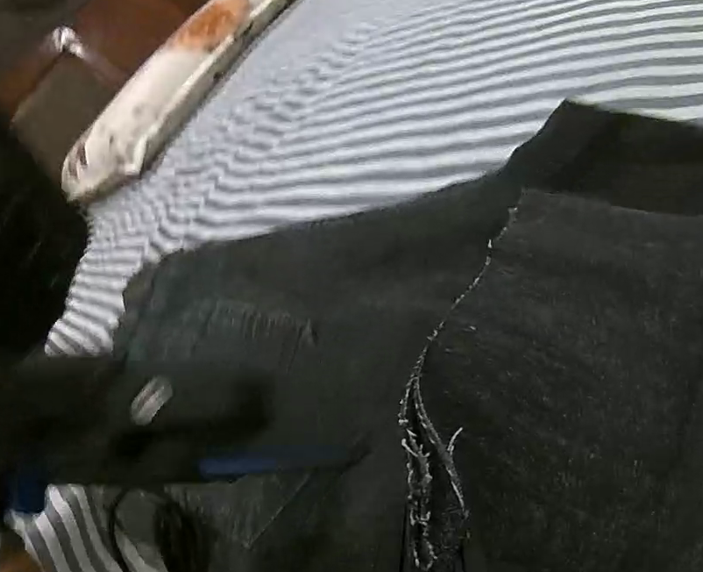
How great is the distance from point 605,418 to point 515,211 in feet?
0.342

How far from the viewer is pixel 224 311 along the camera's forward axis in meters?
0.297

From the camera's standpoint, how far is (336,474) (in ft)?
0.643

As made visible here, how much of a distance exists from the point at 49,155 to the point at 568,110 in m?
1.192

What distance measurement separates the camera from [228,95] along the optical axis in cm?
72.5

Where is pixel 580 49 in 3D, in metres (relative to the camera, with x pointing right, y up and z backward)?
(0.126, 0.143, -0.274)

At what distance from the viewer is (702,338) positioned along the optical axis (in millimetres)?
126

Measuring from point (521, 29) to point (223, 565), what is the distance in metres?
0.365

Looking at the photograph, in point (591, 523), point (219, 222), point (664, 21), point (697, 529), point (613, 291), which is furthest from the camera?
point (219, 222)

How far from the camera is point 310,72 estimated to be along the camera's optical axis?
53.4cm

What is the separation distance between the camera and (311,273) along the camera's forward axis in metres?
0.281

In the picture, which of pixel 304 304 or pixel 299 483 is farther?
pixel 304 304

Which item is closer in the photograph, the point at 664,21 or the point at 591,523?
the point at 591,523

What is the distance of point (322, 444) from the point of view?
20.6 centimetres

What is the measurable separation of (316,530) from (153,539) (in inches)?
4.88

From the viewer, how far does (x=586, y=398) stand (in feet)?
0.466

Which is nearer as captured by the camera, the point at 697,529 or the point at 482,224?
the point at 697,529

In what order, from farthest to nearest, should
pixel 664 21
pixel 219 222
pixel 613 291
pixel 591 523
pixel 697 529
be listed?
1. pixel 219 222
2. pixel 664 21
3. pixel 613 291
4. pixel 591 523
5. pixel 697 529

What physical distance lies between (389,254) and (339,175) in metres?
0.108

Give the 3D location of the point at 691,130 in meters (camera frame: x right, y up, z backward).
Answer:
(0.131, 0.069, -0.179)

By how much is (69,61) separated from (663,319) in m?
1.361

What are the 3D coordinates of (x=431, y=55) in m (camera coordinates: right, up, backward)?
(0.055, 0.177, -0.382)

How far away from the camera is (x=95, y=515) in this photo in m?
0.303
